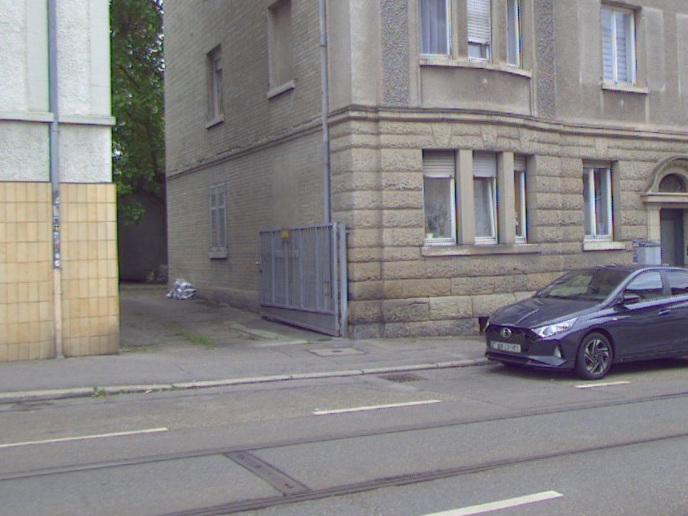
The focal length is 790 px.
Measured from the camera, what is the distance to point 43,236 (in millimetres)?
10677

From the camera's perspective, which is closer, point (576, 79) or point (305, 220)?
point (305, 220)

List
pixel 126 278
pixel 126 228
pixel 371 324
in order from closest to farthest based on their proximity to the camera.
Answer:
pixel 371 324 < pixel 126 278 < pixel 126 228

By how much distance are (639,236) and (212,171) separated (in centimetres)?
1062

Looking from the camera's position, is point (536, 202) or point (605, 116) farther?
point (605, 116)

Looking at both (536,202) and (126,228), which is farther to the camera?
(126,228)

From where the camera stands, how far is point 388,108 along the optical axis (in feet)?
44.1

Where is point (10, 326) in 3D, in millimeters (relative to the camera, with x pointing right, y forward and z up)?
(-4270, 10516, -836)

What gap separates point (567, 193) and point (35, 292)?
994cm

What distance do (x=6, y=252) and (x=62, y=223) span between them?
773mm

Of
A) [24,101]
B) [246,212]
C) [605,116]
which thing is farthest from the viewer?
[246,212]

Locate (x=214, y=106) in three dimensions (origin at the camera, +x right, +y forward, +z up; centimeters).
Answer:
(-327, 2028, 373)

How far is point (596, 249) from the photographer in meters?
15.9

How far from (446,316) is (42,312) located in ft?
21.3

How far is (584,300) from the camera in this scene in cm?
1021

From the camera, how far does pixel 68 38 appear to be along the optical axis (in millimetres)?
10861

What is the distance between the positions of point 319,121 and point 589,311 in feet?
20.1

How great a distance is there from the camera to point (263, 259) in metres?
16.5

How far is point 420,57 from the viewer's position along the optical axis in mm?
13619

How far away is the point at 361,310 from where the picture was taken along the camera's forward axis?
13.3 meters

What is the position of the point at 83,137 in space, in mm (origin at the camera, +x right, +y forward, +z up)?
(-3525, 10969, 1590)

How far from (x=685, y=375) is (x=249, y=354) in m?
5.78

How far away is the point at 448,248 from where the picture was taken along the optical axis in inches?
541
